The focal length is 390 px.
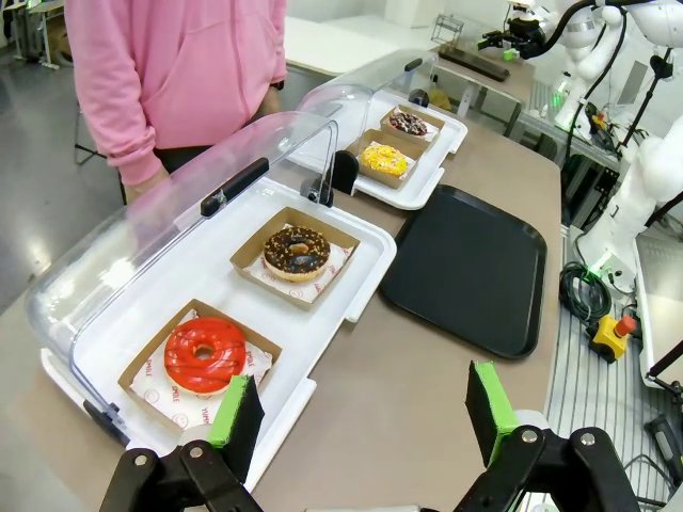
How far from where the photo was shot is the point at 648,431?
1.924ft

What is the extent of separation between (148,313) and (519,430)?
469 mm

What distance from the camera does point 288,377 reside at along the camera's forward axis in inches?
17.03

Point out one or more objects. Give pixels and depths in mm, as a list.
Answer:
- red donut [204, 353]: 411 mm

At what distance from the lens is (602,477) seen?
69 mm

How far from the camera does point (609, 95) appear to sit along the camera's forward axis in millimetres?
2066

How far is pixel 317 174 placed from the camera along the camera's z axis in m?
0.596

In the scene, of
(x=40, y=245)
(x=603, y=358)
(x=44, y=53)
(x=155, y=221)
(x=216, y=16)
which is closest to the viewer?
(x=155, y=221)

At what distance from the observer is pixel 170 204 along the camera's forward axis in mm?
319

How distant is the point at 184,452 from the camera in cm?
9.0

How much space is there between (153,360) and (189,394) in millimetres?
63

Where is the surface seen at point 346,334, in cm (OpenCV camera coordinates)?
(0.7, 9.4, 49.6)

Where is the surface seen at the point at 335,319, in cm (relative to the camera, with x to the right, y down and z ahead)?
(-0.7, 7.4, 49.6)

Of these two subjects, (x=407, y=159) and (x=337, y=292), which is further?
(x=407, y=159)

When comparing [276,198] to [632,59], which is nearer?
[276,198]

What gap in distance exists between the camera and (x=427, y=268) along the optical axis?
0.607m

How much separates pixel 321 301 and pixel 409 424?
0.645ft

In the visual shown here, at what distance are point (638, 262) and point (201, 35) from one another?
1175 mm
